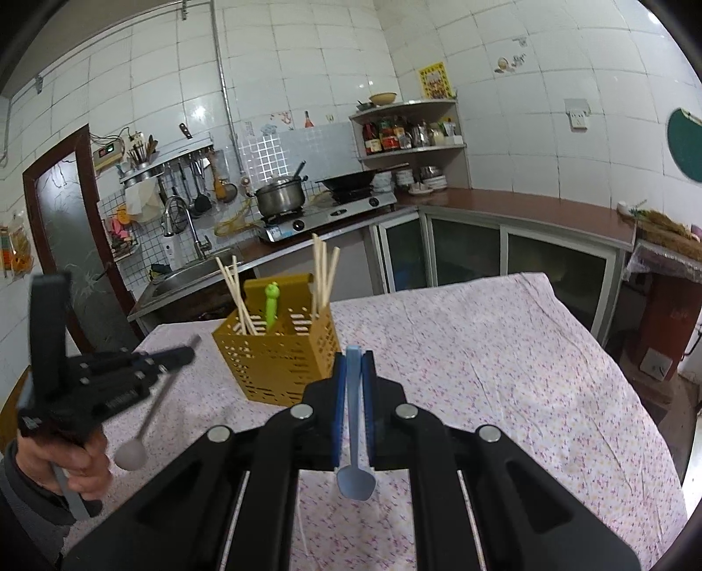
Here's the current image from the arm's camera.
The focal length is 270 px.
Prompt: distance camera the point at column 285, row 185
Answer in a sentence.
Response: The depth of the point at column 285, row 185 is 47.1 inches.

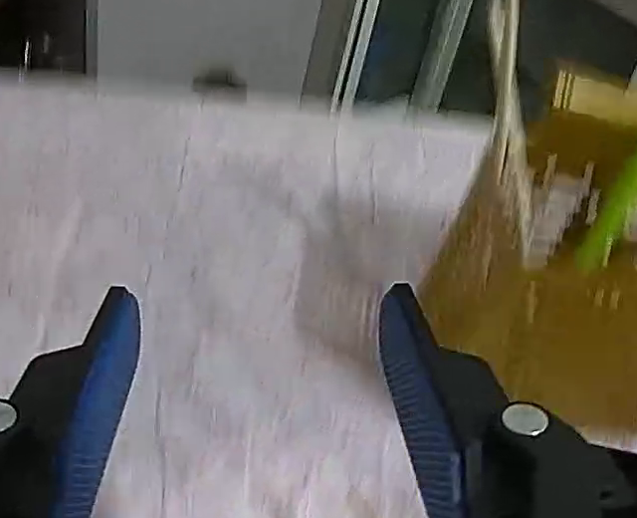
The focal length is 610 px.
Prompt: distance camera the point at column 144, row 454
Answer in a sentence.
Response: The depth of the point at column 144, row 454 is 10.5 inches.

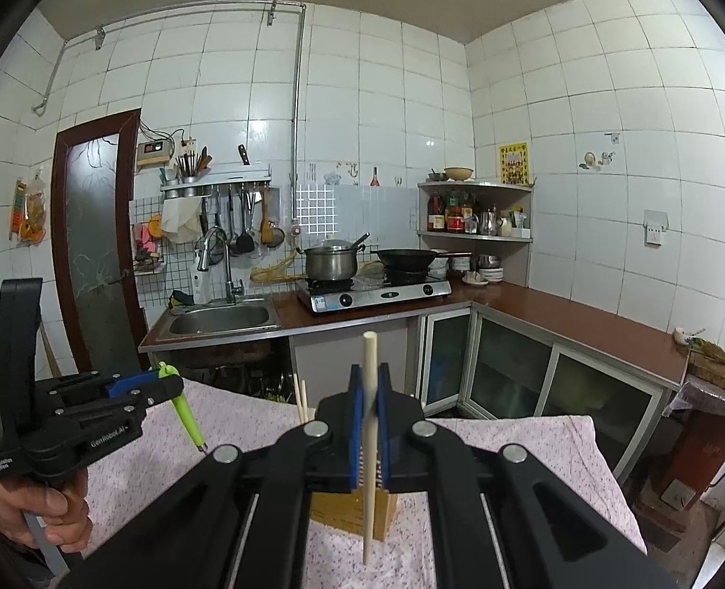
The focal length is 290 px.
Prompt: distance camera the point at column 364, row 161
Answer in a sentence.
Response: The depth of the point at column 364, row 161 is 64.8 inches.

